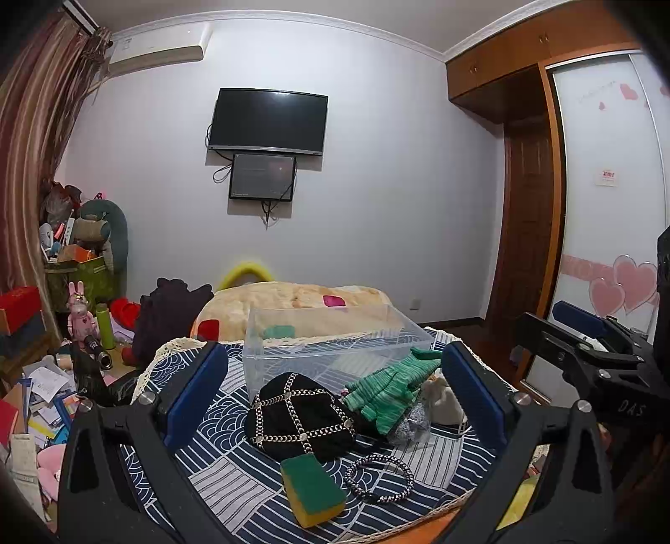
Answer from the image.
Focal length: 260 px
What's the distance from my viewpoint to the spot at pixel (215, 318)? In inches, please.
I'd estimate 27.9 in.
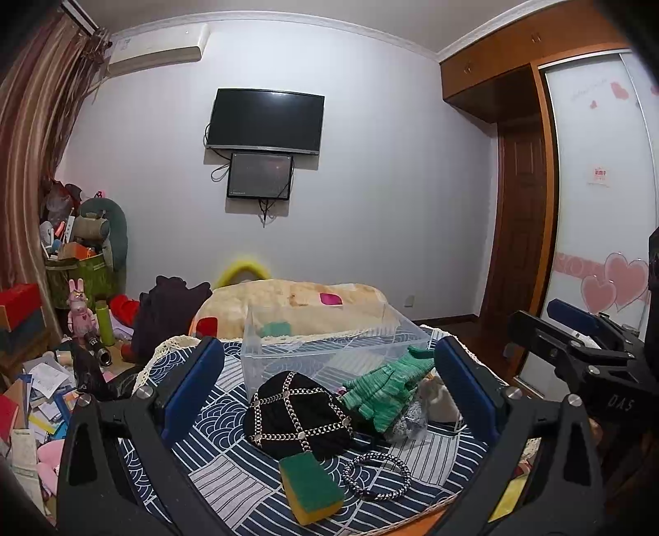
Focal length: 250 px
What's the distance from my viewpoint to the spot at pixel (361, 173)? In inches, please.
I'd estimate 65.9 in.
